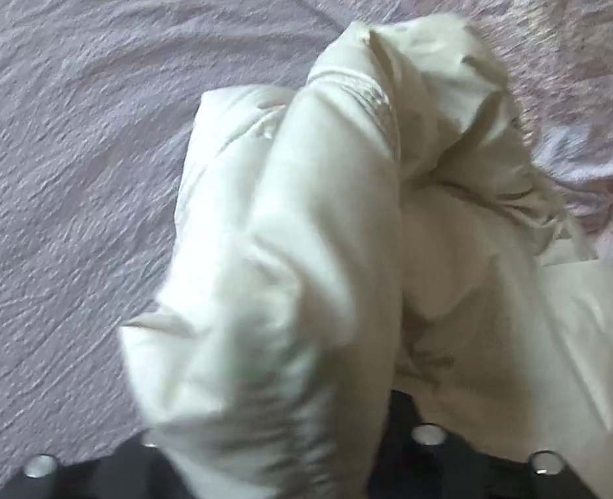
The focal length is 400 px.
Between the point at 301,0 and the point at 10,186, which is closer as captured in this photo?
the point at 10,186

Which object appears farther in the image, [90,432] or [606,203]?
[606,203]

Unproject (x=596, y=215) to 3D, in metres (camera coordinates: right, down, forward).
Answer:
(0.297, -0.037, 0.335)

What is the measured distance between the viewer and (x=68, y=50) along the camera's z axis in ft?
0.563

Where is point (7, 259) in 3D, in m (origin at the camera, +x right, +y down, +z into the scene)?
(-0.122, 0.003, 0.132)

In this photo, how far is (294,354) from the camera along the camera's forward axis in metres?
0.070

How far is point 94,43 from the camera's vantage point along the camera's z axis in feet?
0.593

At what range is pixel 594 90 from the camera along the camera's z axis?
26.0 centimetres

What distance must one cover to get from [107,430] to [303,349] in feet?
0.366

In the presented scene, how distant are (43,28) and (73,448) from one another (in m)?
0.217

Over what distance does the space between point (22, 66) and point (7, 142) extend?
50 mm

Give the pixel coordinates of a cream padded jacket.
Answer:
(527,359)

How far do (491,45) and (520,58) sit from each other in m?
0.026

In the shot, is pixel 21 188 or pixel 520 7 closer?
pixel 21 188

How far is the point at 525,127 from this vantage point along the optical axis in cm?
30.6

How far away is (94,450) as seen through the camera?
0.127m

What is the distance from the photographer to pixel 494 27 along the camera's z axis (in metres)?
0.263

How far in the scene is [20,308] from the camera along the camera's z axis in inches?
5.13
